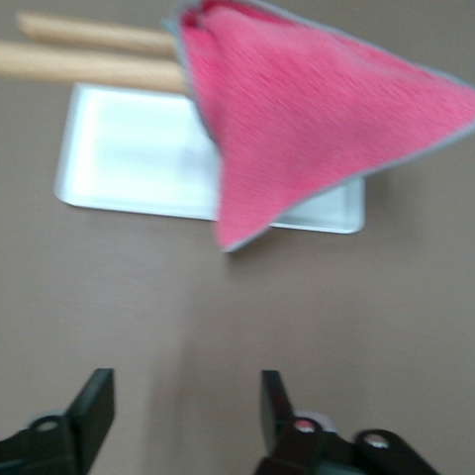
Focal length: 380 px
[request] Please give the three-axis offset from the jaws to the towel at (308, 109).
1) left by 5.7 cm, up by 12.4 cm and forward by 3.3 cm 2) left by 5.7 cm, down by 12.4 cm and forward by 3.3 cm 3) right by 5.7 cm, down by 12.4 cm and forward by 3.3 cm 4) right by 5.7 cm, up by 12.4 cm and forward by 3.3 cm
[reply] 4
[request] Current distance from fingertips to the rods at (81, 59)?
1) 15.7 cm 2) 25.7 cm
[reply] 1
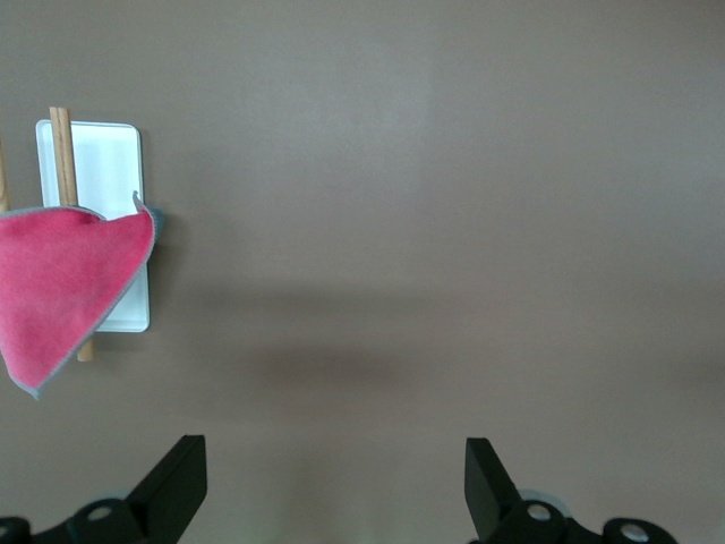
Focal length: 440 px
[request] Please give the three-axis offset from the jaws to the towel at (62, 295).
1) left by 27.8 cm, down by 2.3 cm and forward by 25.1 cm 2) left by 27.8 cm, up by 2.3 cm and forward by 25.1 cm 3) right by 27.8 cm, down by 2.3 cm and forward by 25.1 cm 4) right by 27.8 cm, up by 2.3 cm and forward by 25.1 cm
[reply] 2
